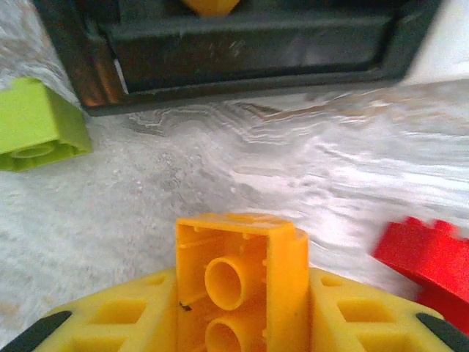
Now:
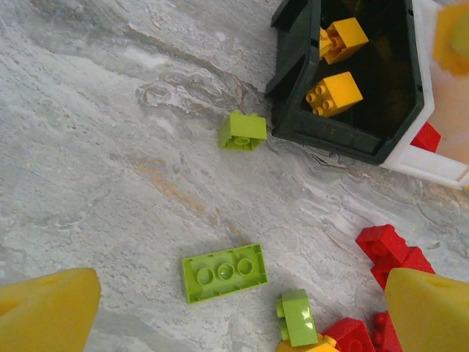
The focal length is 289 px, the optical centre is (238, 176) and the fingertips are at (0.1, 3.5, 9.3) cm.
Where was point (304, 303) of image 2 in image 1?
out of view
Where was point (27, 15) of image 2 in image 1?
out of view
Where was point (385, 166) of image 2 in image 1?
[416, 80]
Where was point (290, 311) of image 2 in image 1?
out of view
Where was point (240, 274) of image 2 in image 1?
out of view
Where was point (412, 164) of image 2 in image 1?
out of view
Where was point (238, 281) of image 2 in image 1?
out of view
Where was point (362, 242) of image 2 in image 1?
[386, 260]
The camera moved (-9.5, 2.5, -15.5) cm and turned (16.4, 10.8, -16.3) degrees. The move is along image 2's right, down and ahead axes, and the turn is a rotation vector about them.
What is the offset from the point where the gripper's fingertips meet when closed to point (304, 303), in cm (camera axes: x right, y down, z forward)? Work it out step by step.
In image 1: out of view, so can't triangulate
Depth ≈ 20.8 cm
Right of the camera ≈ 4.9 cm
Down from the camera ≈ 9.2 cm
From the fingertips = (right, down, depth) - fingertips = (4.9, 9.2, 20.8) - (0.1, 3.5, 9.3) = (4.8, 5.7, 11.5) cm
Would the fingertips close on that exact spot? no
